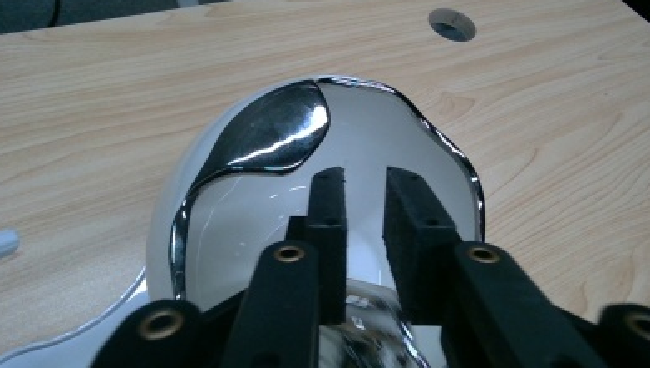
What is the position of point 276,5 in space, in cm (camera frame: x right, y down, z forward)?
(-4.4, -16.1, 32.4)

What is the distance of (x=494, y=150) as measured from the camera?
279mm

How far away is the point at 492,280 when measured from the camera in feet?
0.207

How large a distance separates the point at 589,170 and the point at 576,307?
118 millimetres

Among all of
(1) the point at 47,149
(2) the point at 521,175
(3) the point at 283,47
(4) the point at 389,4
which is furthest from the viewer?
(4) the point at 389,4

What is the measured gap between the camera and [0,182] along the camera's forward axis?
0.693 ft

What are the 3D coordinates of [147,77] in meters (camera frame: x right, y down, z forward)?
(-0.130, -0.078, 0.264)

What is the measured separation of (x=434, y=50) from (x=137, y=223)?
281 mm

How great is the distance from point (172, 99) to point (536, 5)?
1.287ft

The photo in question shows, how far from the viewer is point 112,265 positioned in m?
0.198

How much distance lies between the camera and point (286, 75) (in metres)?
0.285

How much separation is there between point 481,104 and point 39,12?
142.3 centimetres

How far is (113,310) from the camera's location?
6.91 inches

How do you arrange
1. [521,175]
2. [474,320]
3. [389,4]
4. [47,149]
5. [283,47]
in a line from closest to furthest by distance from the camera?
[474,320], [47,149], [521,175], [283,47], [389,4]

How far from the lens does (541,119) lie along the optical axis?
30.4 centimetres

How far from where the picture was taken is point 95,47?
27.0 cm

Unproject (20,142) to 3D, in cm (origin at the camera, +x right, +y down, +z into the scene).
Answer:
(-18.9, -2.6, 22.4)

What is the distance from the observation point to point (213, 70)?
0.906ft

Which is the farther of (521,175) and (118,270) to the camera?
(521,175)

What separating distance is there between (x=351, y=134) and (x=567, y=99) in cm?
26.7

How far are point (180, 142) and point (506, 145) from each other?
0.244m

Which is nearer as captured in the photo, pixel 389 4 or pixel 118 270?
pixel 118 270

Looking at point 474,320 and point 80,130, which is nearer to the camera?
point 474,320
